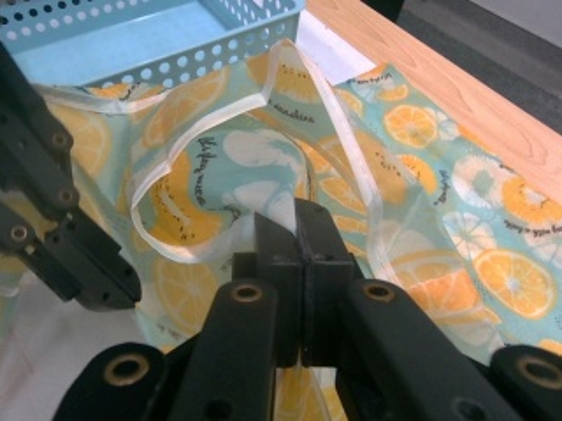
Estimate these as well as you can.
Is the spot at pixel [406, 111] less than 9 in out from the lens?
No
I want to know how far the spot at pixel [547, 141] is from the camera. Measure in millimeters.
386 mm
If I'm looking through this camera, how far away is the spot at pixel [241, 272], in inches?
3.4 in
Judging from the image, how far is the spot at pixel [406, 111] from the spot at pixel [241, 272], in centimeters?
31.8 cm
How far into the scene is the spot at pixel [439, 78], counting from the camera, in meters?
0.432 m
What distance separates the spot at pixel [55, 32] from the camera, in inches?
15.8 in
